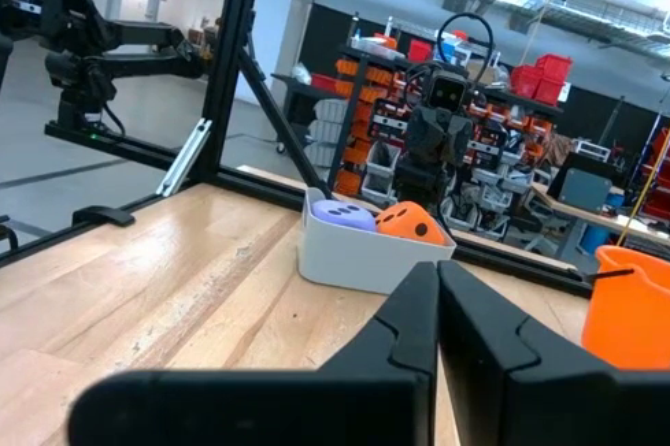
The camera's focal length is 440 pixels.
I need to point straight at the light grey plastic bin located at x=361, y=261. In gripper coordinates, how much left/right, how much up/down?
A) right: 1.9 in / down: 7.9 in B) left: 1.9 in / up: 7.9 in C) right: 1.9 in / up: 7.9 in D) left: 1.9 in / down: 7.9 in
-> D) left: 1.9 in / down: 7.9 in
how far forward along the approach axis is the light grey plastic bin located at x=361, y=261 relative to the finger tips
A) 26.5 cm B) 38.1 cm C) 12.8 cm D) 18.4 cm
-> B) 38.1 cm
